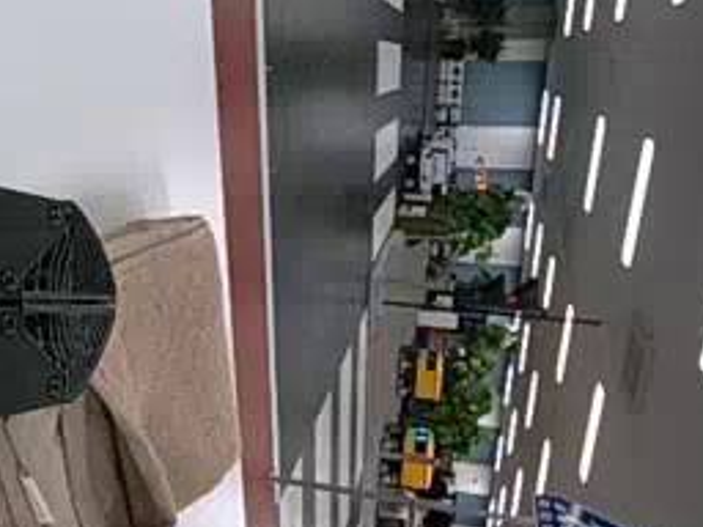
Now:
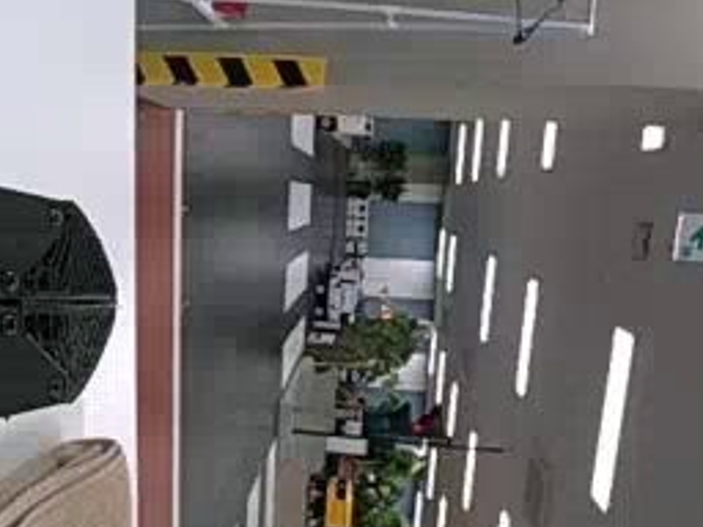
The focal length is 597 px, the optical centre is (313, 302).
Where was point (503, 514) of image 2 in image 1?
[598, 387]
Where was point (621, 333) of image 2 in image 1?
out of view
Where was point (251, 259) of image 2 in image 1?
[338, 127]
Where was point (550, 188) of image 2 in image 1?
[680, 27]
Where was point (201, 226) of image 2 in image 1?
[285, 94]
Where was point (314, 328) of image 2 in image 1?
[404, 200]
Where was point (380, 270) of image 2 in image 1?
[474, 138]
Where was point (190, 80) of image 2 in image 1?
out of view
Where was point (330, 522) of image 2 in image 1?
[420, 392]
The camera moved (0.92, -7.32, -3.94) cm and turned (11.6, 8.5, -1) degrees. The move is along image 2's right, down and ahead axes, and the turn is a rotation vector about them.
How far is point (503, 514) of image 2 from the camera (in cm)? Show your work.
Same point in image 1: (598, 387)
Lens distortion: small
Without the rotation = (598, 387) rotated by (-11.6, -8.5, 1) degrees = (504, 511)
Shift in y = 511 - 514 = -3 px, too small to triangulate
Estimated depth ≈ 695.5 cm
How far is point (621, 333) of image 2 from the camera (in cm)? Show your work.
Same point in image 1: out of view, so can't triangulate
Estimated depth ≈ 396.5 cm
